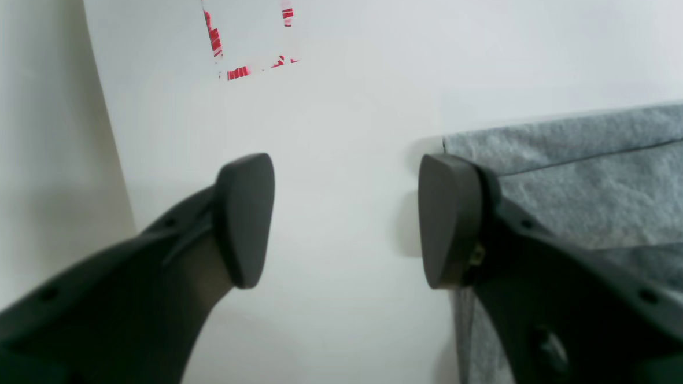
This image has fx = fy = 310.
Prompt: Give a pixel on a red dashed marking, and its distance along the optical axis in mm. Format: JSON
Response: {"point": [237, 71], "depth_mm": 288}

